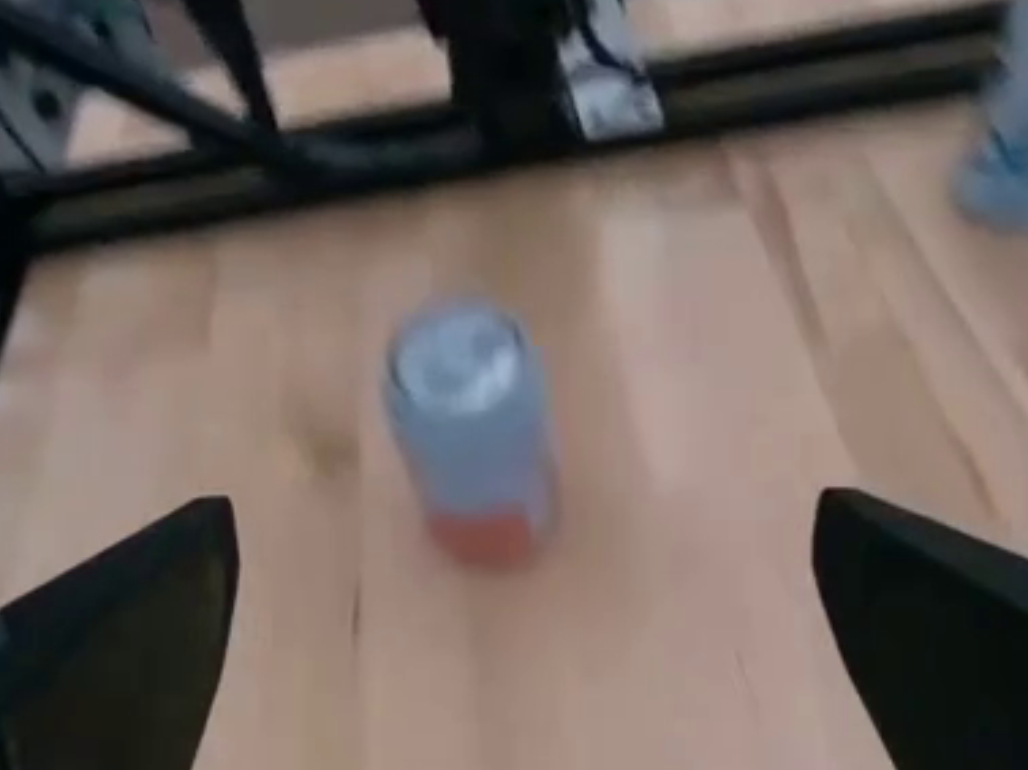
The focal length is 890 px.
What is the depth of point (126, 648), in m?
0.08
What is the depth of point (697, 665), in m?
0.37
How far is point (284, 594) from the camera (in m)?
0.42
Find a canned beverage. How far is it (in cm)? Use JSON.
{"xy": [466, 398], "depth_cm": 32.4}
